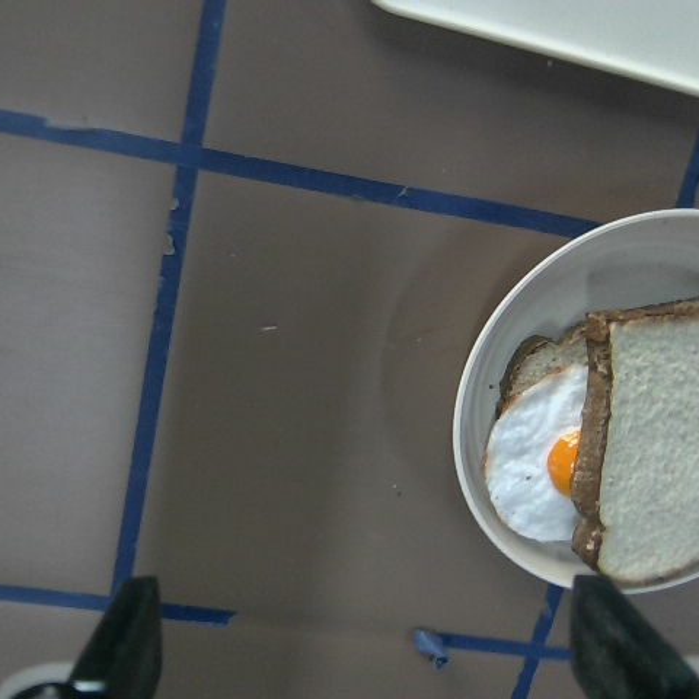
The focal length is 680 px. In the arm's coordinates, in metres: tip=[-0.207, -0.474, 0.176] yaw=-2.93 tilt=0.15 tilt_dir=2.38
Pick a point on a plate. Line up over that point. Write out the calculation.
Plate: at (676, 254)
Going straight down, the gripper lands at: (302, 381)
Gap right in the image ≈ 0.181 m
Gap up in the image ≈ 0.060 m
Image right, in the arm's axes = (cos(yaw), sin(yaw)) = (cos(-2.93), sin(-2.93)) = (-0.978, -0.210)
Image up, in the arm's axes = (-sin(yaw), cos(yaw)) = (0.210, -0.978)
Move = gap right × image right + gap up × image up = 0.181 × (-0.978, -0.210) + 0.060 × (0.210, -0.978) = (-0.164, -0.097) m
Goal = tip + move = (-0.207, -0.474) + (-0.164, -0.097) = (-0.371, -0.571) m
Length of the move = √((-0.164)² + (-0.097)²) = 0.191 m
Lined up already (within 0.02 m)? 0.191 ≥ 0.02, so no
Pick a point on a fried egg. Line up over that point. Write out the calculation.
Fried egg: at (538, 430)
Going straight down, the gripper lands at: (302, 381)
Gap right in the image ≈ 0.114 m
Gap up in the image ≈ -0.023 m
Image right, in the arm's axes = (cos(yaw), sin(yaw)) = (cos(-2.93), sin(-2.93)) = (-0.978, -0.210)
Image up, in the arm's axes = (-sin(yaw), cos(yaw)) = (0.210, -0.978)
Move = gap right × image right + gap up × image up = 0.114 × (-0.978, -0.210) + (-0.023) × (0.210, -0.978) = (-0.116, -0.001) m
Goal = tip + move = (-0.207, -0.474) + (-0.116, -0.001) = (-0.323, -0.475) m
Length of the move = √((-0.116)² + (-0.001)²) = 0.116 m
Lined up already (within 0.02 m)? 0.116 ≥ 0.02, so no
